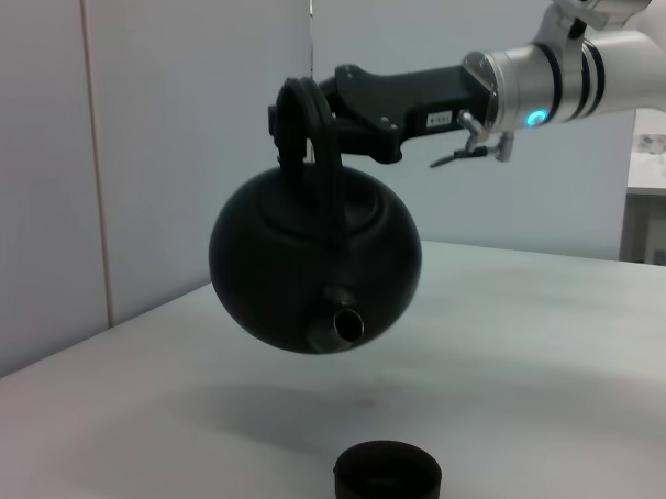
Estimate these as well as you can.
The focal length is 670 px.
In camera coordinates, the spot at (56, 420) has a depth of 431 mm.
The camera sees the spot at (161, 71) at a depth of 616 mm.
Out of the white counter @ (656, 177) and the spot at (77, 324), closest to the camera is the spot at (77, 324).
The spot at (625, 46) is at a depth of 439 mm.
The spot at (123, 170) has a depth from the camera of 587 mm.
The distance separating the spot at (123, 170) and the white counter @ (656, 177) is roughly 1582 mm.
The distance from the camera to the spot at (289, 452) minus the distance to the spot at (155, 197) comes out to -238 mm.
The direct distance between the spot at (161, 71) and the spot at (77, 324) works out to 239 mm.
